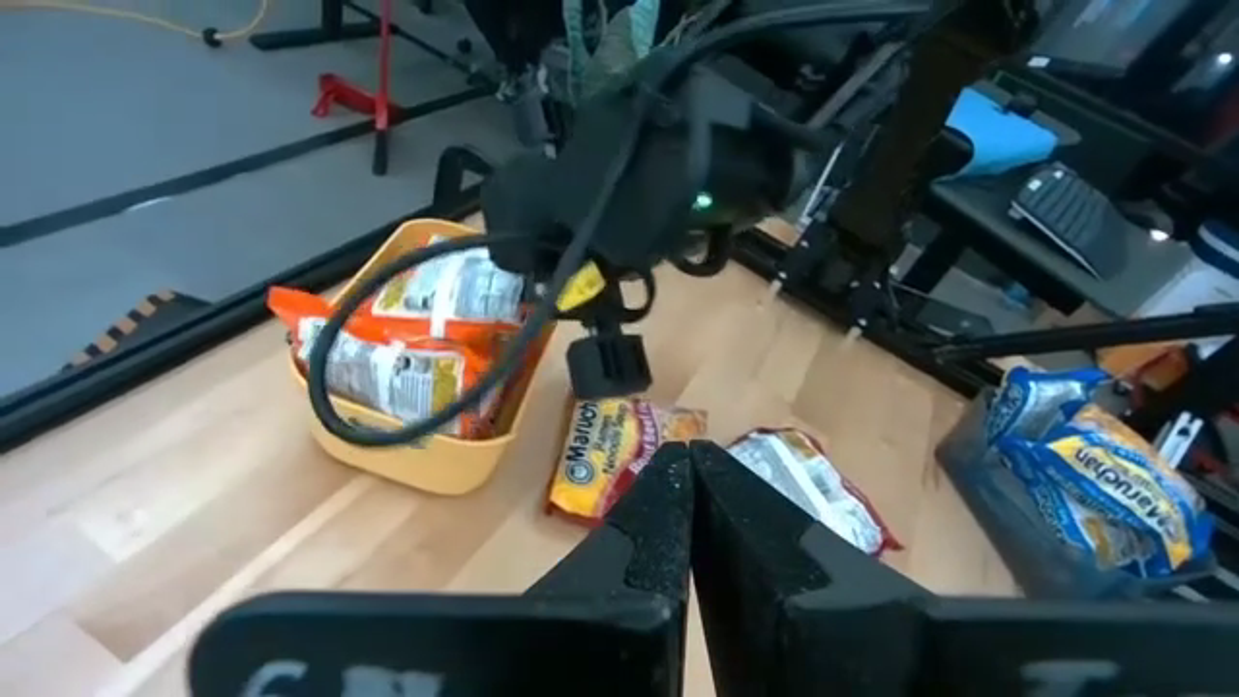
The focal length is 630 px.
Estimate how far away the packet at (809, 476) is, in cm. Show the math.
Real size ≈ 14.1 cm
Endpoints: (752, 432), (899, 544)
Apparent size = √((899 - 752)² + (544 - 432)²) = 185 px
Depth = focal length · real size / apparent size = 630 · 14.1 / 185 = 48.0 cm
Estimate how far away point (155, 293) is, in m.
1.439
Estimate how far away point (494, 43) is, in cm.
270.5
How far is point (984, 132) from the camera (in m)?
1.118
